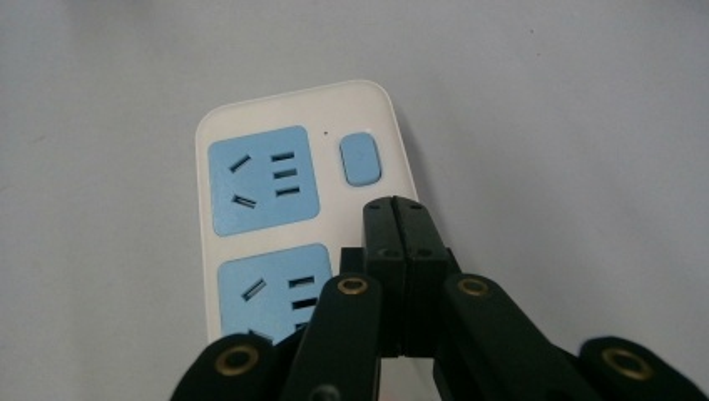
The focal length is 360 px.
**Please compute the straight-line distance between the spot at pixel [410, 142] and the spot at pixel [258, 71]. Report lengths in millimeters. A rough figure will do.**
79 millimeters

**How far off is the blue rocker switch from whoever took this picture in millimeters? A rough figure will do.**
119 millimeters

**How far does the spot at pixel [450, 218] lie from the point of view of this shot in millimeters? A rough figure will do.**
141 millimeters

